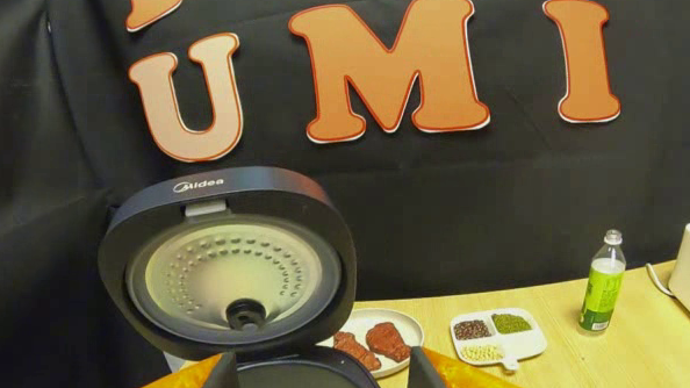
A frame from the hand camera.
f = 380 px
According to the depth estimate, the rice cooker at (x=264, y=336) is 0.373 m from the camera.
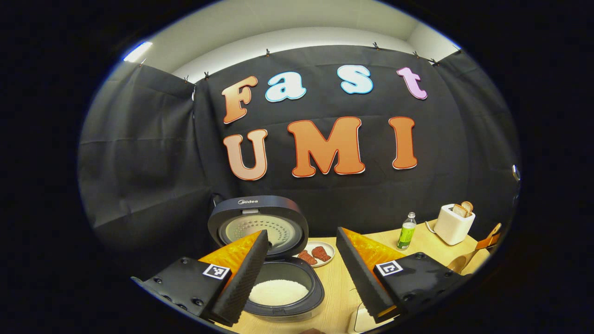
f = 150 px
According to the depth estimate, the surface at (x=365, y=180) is 0.649 m from the camera.
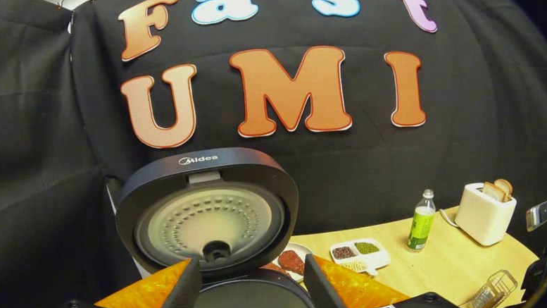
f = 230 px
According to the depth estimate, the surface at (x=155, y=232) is 0.236 m from the camera.
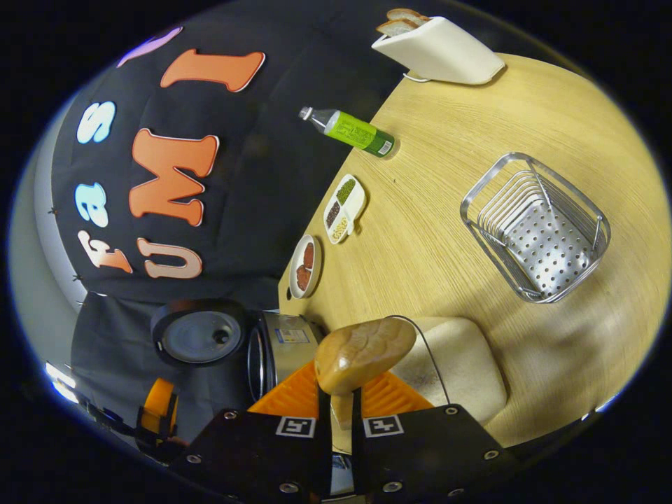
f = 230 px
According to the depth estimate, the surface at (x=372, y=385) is 0.097 m from the camera.
